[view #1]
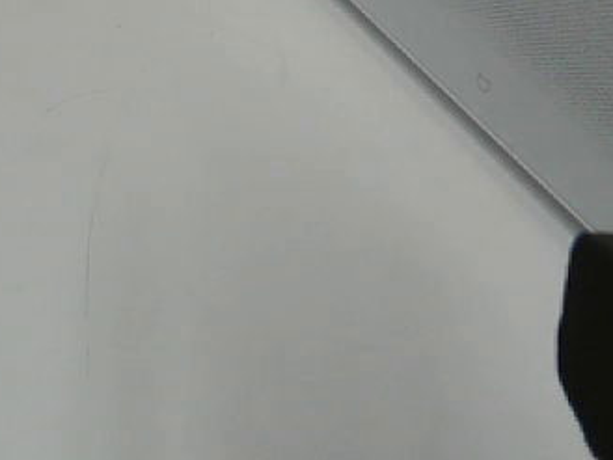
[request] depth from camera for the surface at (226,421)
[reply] Approx. 37.7 cm
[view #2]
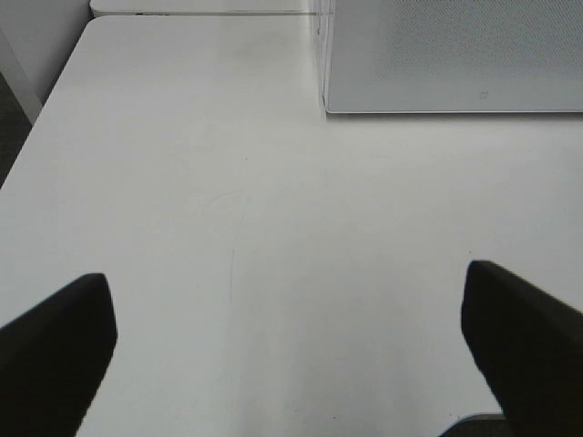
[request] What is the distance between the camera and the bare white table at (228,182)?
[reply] Approx. 48.5 cm
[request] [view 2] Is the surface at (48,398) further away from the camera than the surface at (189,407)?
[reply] No
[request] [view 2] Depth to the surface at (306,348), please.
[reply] Approx. 36.8 cm
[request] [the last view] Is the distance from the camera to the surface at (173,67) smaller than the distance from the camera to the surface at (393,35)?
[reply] No
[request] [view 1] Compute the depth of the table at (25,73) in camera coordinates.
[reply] Approx. 46.4 cm
